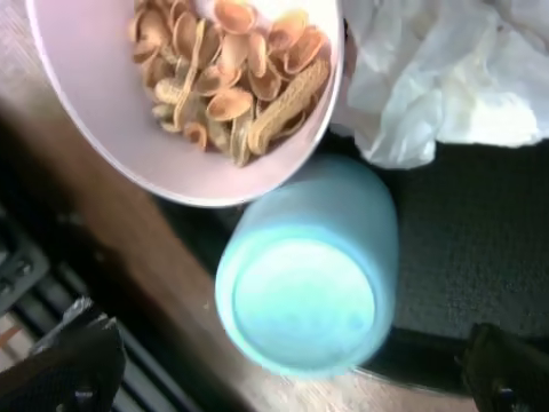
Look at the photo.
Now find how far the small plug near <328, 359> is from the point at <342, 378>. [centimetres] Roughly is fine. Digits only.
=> Small plug not found
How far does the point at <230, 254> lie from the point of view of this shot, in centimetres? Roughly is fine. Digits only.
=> 12
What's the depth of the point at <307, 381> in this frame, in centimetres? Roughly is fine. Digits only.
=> 22
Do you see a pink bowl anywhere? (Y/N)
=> Y
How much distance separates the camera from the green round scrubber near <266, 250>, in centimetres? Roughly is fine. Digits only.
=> Green round scrubber not visible
